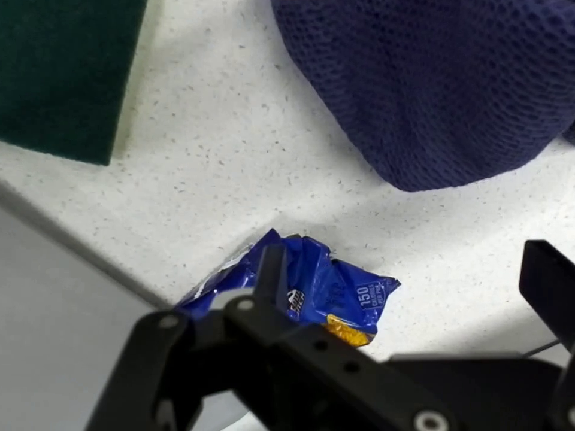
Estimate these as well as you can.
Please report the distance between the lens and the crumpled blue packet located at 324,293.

288 mm

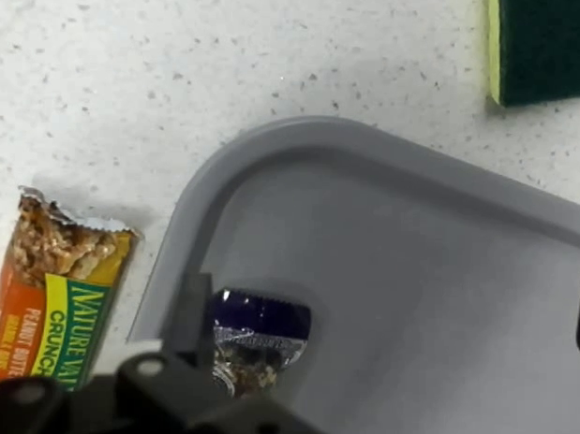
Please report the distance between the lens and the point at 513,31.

252 mm

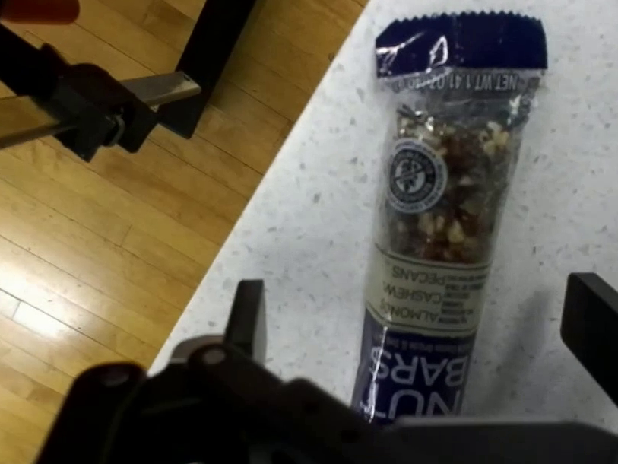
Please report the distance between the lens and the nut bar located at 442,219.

153 mm

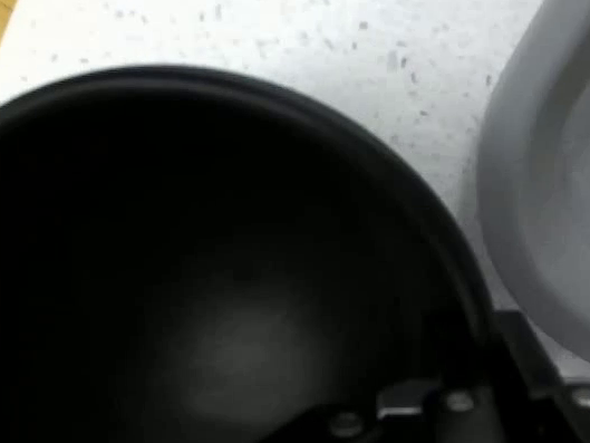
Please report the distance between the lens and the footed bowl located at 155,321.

205 mm

